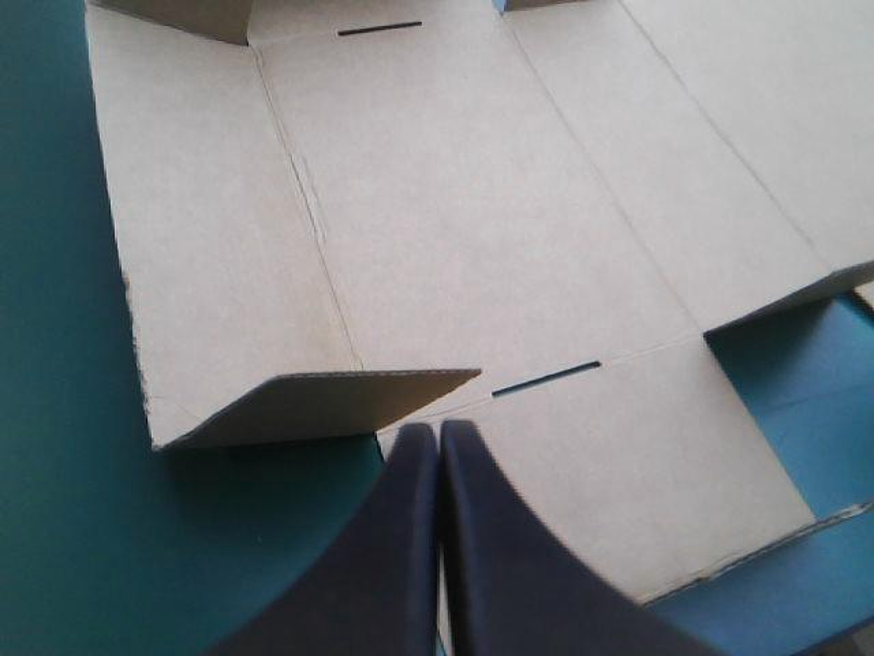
[request] How far ahead of your fingertips is the box located at [464, 220], counting only the way the gripper faces?
(1) 189 mm
(2) 272 mm
[reply] 2
[request] Estimate how far the box located at [464, 220] sits to the left or right of the gripper tips. Give it in millimetres.
[reply] right 20 mm
